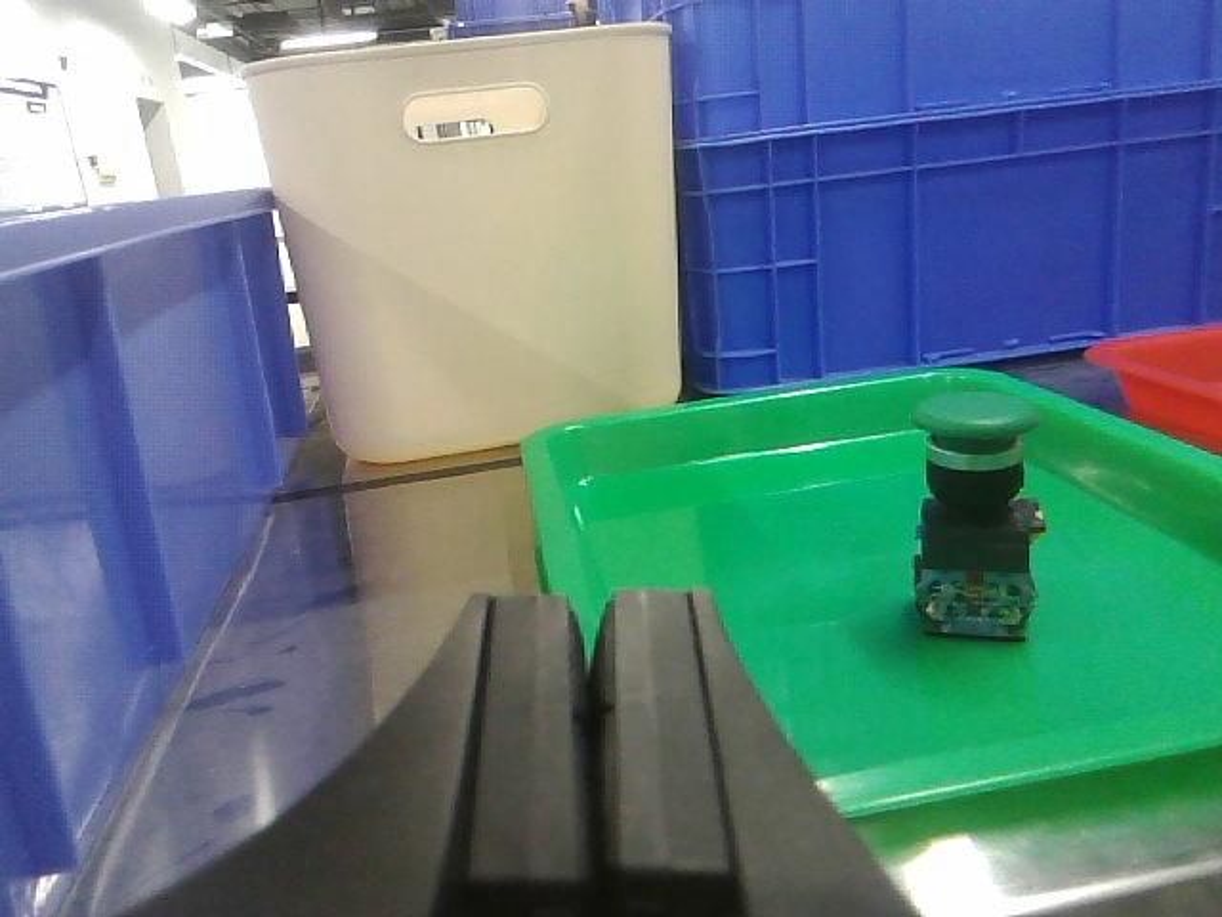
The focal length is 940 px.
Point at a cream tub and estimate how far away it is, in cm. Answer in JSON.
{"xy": [480, 230], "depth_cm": 52.4}
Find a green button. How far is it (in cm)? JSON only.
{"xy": [974, 512], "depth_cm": 30.0}
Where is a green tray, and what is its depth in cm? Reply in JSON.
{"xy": [764, 480], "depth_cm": 47.2}
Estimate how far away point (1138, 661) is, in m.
0.289
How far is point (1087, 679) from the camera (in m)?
0.284
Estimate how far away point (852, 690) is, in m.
0.292
